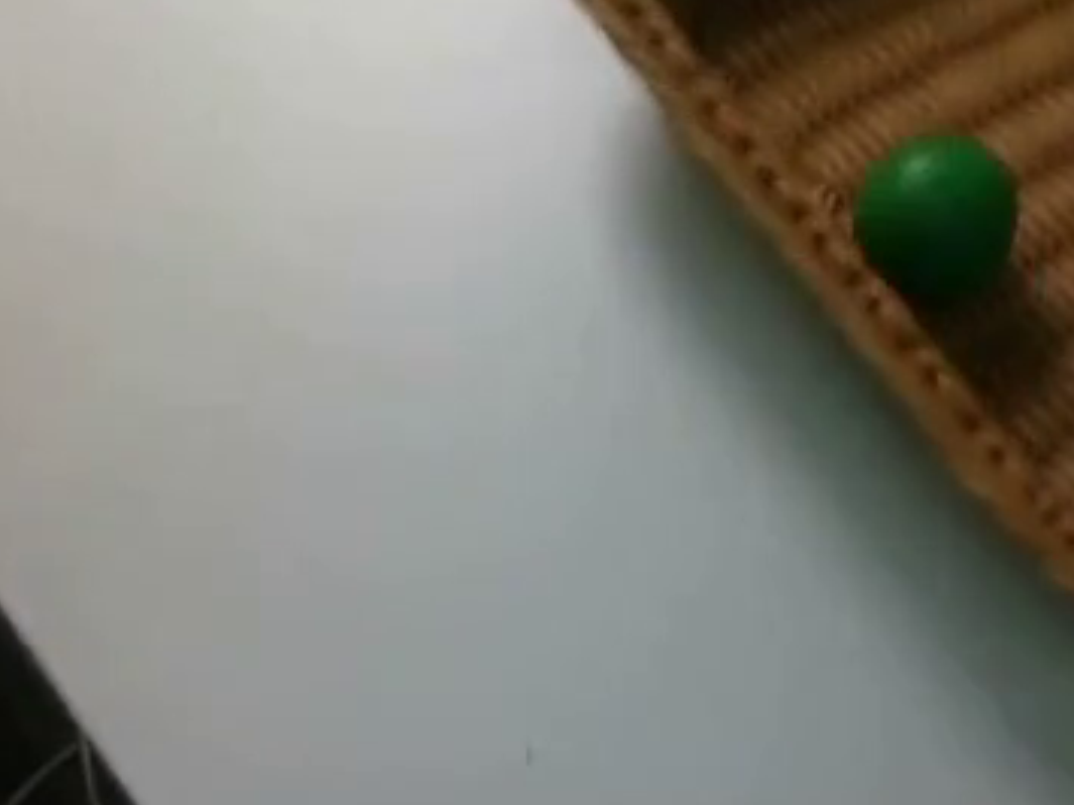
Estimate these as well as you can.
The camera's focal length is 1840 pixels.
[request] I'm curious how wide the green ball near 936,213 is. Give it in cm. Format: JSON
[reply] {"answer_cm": 4.1}
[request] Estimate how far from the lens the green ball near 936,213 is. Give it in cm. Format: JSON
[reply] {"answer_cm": 45.8}
